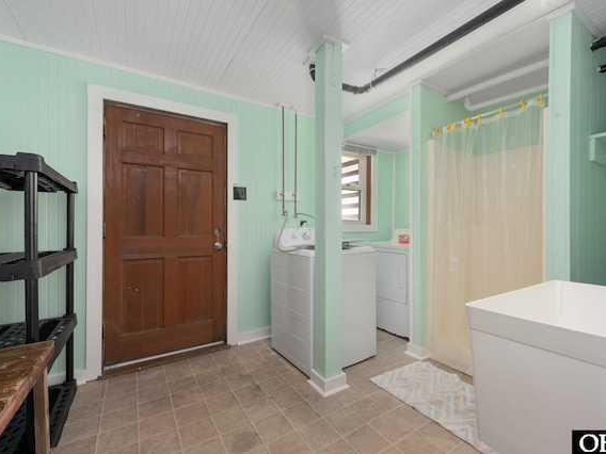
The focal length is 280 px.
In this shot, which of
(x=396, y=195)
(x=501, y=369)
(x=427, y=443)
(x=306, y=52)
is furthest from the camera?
(x=396, y=195)

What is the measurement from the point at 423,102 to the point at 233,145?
172 centimetres

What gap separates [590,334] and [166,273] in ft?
8.32

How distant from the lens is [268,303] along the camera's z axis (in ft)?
9.36

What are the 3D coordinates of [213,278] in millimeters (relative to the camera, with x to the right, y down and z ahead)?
(-814, 476, 2587)

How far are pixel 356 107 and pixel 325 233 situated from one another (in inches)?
69.1

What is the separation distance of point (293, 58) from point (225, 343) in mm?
2497

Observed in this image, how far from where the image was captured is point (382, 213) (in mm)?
3754

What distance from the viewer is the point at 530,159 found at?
5.81ft

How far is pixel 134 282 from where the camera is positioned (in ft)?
7.48

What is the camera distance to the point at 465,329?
6.87 ft

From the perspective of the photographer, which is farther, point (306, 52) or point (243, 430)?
point (306, 52)

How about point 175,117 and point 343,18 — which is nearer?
point 343,18

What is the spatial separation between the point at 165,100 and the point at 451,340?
3029 millimetres

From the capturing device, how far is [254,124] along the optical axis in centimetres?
278

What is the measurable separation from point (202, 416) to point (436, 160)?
2.47 m

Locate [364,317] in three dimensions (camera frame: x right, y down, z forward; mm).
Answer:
(515, 752, 2312)

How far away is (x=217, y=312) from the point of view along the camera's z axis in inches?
102

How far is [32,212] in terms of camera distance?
1243 mm

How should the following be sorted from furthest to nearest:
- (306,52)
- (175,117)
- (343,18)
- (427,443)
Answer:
1. (175,117)
2. (306,52)
3. (343,18)
4. (427,443)

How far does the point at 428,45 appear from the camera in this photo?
75.5 inches

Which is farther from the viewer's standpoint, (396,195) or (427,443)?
(396,195)

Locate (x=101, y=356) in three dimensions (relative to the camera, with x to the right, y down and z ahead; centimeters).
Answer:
(-150, 97, 213)
